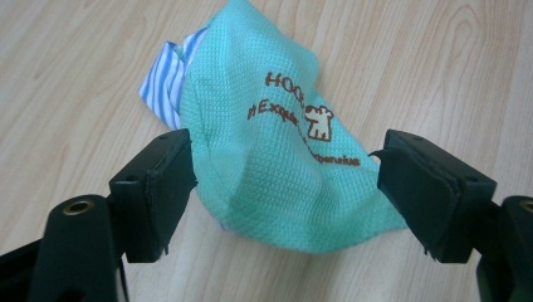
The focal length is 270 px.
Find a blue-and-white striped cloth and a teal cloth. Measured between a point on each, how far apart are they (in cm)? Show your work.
Blue-and-white striped cloth: pixel (160, 91), depth ≈ 19.1 cm
Teal cloth: pixel (285, 171), depth ≈ 13.5 cm
Difference across the image ≈ 9.9 cm
Depth difference = 19.1 - 13.5 = 5.6 cm
Distance = √(difference across the image² + depth difference²) = √(9.9² + 5.6²) = 11.4 cm
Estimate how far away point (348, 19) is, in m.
0.202
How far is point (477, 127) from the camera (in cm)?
16.8
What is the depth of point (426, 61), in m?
0.185
